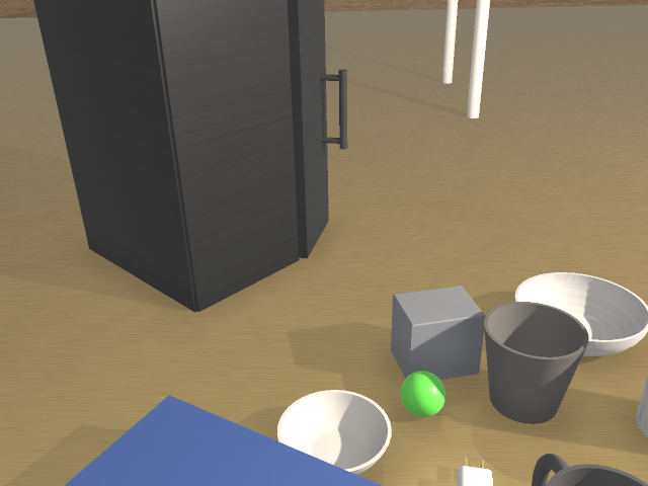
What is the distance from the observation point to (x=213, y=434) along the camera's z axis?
0.456 m

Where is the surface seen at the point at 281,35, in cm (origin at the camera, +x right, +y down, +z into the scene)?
(-4.7, -23.0, 66.5)

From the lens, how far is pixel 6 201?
39.69 inches

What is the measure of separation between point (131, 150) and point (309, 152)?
0.715 feet

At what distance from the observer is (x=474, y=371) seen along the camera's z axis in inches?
22.94

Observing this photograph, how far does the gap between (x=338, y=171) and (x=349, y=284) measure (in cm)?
40.4

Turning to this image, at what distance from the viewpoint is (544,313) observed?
1.798 ft

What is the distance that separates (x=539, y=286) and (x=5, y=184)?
925 mm

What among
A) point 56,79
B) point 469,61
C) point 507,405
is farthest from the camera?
point 469,61

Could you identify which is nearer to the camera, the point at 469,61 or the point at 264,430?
the point at 264,430

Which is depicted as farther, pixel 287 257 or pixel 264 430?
pixel 287 257

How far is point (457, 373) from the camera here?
1.900ft

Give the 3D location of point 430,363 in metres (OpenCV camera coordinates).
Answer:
(0.101, 0.114, 0.567)

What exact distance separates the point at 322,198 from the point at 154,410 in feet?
1.450

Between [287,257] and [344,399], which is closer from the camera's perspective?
[344,399]

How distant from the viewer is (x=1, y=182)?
109.1 cm

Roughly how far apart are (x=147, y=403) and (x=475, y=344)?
0.313m

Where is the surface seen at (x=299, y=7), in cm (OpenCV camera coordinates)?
(-2.7, -26.0, 66.3)

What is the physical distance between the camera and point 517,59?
2061mm

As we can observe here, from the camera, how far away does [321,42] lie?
2.525ft

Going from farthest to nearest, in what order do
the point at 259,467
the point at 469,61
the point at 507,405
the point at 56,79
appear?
the point at 469,61
the point at 56,79
the point at 507,405
the point at 259,467

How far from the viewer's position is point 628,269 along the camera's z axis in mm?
761

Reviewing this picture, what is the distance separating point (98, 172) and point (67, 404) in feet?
0.985
